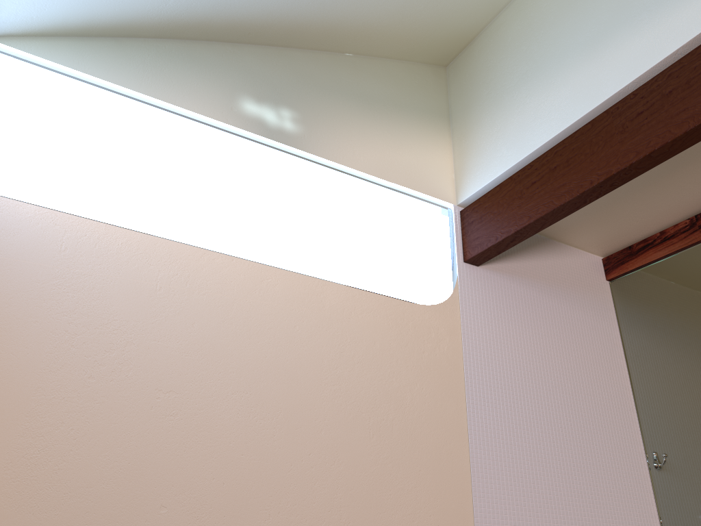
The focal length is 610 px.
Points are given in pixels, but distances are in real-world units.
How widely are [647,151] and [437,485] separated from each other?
1.39 metres

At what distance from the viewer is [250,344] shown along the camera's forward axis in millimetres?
2092

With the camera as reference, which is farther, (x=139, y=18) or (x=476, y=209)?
(x=476, y=209)

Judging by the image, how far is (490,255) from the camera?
9.00 ft

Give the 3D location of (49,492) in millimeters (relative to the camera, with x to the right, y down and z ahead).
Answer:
(-806, 549, 1626)

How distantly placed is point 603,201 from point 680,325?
0.70 meters

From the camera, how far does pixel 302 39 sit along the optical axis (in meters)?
2.87

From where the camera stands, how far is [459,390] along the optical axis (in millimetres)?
2477

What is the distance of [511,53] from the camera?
296cm

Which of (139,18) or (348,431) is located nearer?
(348,431)

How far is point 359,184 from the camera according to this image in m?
2.78

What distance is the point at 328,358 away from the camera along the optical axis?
2.23 meters

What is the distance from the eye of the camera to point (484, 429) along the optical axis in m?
2.46

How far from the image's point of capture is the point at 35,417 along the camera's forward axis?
167 cm

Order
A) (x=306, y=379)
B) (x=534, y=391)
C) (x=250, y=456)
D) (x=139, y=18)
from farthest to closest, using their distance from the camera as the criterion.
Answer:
1. (x=534, y=391)
2. (x=139, y=18)
3. (x=306, y=379)
4. (x=250, y=456)

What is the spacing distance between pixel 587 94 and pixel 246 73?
143cm

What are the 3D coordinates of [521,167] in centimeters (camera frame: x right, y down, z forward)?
(76, -53, 269)

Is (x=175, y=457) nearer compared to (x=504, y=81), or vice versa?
(x=175, y=457)

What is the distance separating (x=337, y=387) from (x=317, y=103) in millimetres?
1365

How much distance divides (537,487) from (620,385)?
2.80 ft

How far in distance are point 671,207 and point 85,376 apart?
2.68m

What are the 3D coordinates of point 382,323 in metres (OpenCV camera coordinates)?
(0.13, 0.14, 2.42)

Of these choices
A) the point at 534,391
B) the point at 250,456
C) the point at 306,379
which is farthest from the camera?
the point at 534,391
